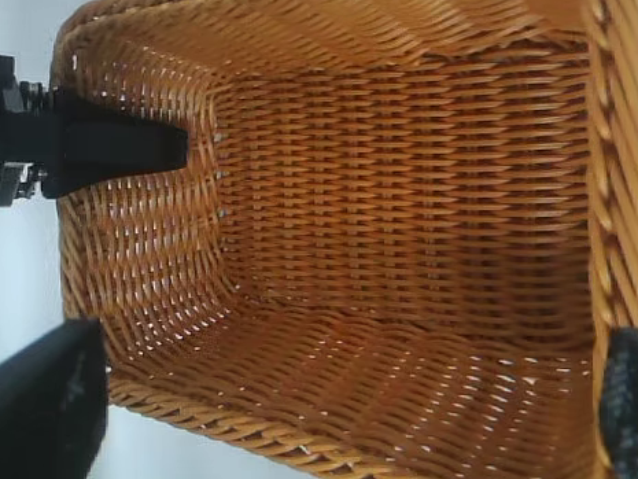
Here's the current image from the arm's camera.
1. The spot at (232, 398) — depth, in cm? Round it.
31 cm
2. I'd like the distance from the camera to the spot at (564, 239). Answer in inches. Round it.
10 in
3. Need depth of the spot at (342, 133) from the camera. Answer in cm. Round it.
33 cm
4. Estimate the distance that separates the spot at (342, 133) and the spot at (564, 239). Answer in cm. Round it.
12 cm
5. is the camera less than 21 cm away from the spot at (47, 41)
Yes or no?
no
